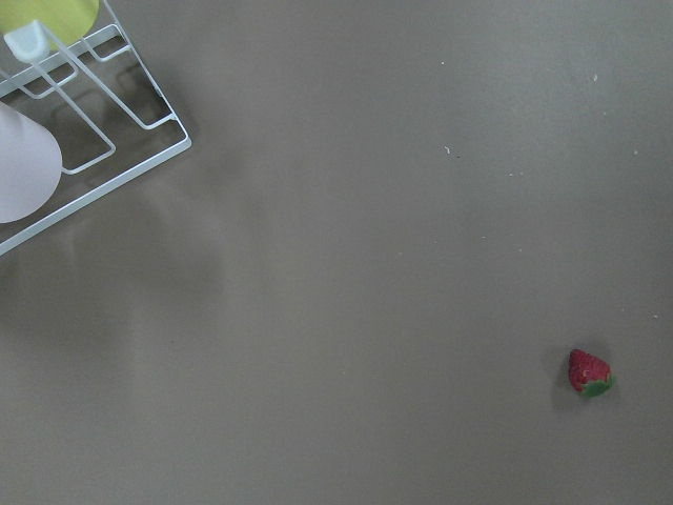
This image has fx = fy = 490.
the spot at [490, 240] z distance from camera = 16.6 inches
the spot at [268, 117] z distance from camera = 17.1 inches
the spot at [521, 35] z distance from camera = 18.4 inches
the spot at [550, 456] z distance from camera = 15.3 inches
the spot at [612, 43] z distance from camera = 18.5 inches
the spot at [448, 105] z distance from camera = 17.6 inches
